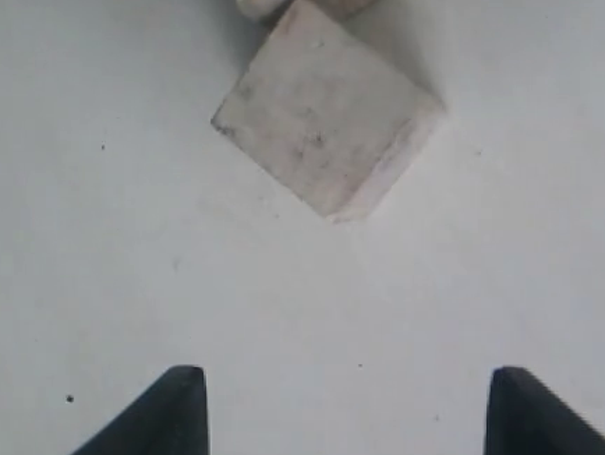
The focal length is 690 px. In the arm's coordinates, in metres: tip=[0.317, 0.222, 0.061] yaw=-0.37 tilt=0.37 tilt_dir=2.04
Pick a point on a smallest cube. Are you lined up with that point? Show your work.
Smallest cube: pixel (321, 112)
Spot straight below the gripper: (415, 311)
Gap right in the picture ~ -0.016 m
Gap up in the picture ~ 0.053 m
Picture right, in the arm's axes = (cos(yaw), sin(yaw)) = (cos(-0.37), sin(-0.37)) = (0.932, -0.362)
Picture up, in the arm's axes = (-sin(yaw), cos(yaw)) = (0.362, 0.932)
Move = gap right * picture right + gap up * picture up = -0.016 * (0.932, -0.362) + 0.053 * (0.362, 0.932) = (0.004, 0.055) m
Target = tip + move = (0.317, 0.222) + (0.004, 0.055) = (0.321, 0.277) m
Distance to move = sqrt(0.004**2 + 0.055**2) = 0.055 m
Lined up (within 0.02 m)? 0.055 >= 0.02, so no
